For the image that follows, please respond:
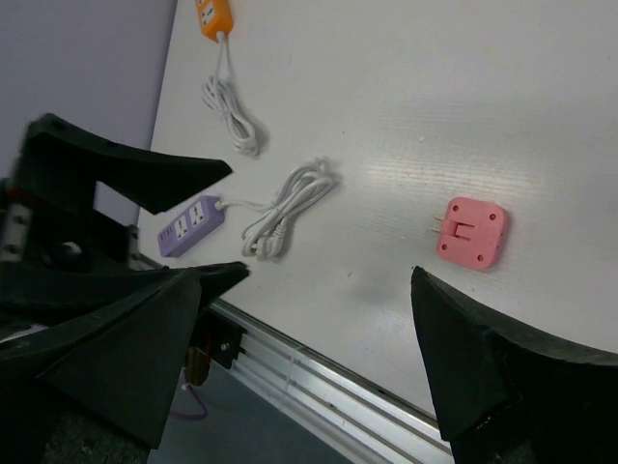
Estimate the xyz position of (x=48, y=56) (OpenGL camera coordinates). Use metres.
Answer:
(-0.462, 0.299, -0.646)

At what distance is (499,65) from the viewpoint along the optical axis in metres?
0.370

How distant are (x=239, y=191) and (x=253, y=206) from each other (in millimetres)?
46

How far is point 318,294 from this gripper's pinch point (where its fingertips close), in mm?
350

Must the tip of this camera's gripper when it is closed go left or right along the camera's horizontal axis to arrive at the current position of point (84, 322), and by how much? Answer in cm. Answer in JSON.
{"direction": "left", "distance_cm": 5.1}

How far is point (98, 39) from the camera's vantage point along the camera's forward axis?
27.50 inches

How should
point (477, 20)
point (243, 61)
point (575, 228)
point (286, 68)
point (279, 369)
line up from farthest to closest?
point (243, 61)
point (286, 68)
point (279, 369)
point (477, 20)
point (575, 228)

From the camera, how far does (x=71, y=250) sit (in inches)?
9.34

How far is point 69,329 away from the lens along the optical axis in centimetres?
8.7

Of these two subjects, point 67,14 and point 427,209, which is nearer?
point 427,209

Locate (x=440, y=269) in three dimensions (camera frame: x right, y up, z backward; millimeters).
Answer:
(129, -40, -394)

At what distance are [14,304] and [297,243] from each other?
37.0cm

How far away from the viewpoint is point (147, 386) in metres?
0.106

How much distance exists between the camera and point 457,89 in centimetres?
39.5

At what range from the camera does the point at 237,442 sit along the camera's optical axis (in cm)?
56.7

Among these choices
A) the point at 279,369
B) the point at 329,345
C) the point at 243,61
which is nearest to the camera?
the point at 329,345

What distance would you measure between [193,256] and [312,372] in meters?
0.314

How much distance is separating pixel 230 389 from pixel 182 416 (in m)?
0.139

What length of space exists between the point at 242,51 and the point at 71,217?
19.21 inches

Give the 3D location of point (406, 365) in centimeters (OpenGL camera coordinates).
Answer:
(9.7, -14.7, -41.1)

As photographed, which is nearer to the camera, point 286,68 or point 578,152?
point 578,152

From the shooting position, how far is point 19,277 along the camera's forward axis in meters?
0.175

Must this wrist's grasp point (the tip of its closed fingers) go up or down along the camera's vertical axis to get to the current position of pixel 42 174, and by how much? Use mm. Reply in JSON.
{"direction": "up", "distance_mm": 52}

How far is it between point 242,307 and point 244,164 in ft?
0.736

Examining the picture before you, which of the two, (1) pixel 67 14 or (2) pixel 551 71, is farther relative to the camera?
(1) pixel 67 14

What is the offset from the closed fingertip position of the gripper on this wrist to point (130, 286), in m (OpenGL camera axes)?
(-0.095, -0.012, -0.053)

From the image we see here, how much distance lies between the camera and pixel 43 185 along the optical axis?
226 millimetres
